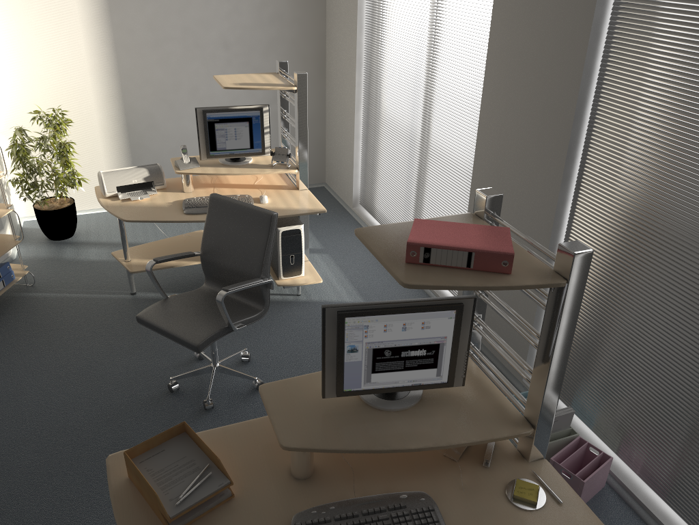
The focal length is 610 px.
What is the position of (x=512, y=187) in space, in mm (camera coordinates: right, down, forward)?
(923, -424, 3431)

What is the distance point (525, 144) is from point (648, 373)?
131cm

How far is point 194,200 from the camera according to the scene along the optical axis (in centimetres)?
415

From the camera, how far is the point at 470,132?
3883 millimetres

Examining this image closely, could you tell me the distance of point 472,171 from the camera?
155 inches

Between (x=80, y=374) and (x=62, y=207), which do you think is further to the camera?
(x=62, y=207)

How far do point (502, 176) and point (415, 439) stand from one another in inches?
76.9

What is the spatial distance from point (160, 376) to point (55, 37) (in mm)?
3214

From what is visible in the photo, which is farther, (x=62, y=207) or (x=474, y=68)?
(x=62, y=207)

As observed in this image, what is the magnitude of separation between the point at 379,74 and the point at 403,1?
26.9 inches

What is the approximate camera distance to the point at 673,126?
246cm

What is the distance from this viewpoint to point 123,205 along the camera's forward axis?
412 centimetres

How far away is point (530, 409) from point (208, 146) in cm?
308

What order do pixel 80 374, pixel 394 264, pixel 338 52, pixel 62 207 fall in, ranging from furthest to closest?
pixel 338 52
pixel 62 207
pixel 80 374
pixel 394 264

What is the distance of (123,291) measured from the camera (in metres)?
4.54

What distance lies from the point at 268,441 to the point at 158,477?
0.41m

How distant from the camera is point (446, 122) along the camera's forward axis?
415cm

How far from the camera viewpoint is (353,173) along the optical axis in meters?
5.76

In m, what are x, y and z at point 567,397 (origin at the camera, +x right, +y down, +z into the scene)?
(1.21, 0.75, 3.36)

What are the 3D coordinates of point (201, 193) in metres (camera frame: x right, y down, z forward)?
(-1.06, -0.49, 4.34)

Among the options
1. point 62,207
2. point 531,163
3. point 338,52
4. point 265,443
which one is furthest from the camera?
point 338,52

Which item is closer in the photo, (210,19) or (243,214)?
(243,214)

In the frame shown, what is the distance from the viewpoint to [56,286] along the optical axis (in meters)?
4.59
